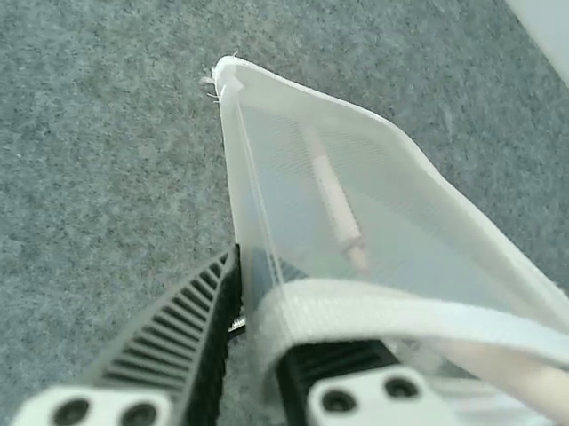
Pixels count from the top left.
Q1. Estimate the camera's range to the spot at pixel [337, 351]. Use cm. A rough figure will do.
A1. 9 cm

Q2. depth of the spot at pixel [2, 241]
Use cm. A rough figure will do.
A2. 22 cm

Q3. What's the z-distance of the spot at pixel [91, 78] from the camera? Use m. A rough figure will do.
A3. 0.23 m

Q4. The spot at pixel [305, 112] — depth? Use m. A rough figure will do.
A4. 0.27 m

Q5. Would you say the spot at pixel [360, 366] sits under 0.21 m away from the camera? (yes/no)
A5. yes

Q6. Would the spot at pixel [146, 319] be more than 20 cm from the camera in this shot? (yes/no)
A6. no

